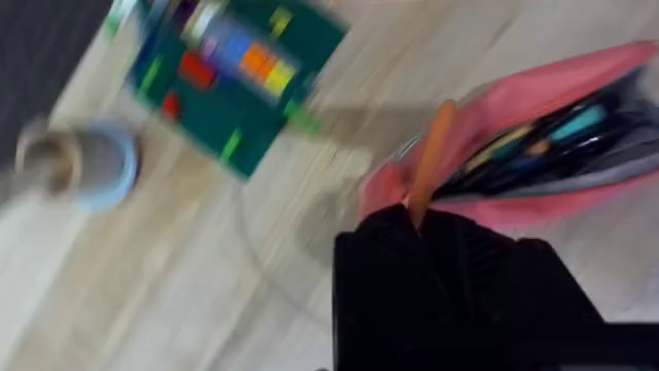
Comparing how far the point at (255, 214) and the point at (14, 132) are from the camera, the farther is the point at (14, 132).
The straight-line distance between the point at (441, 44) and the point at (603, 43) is 13.3 centimeters.
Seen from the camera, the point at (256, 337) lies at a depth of 36.6 centimeters.
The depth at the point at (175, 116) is 35.5 centimeters.
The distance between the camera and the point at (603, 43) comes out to 31.6 centimeters.
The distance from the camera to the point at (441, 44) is 33.1 centimeters.
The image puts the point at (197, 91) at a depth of 35.4 centimeters.
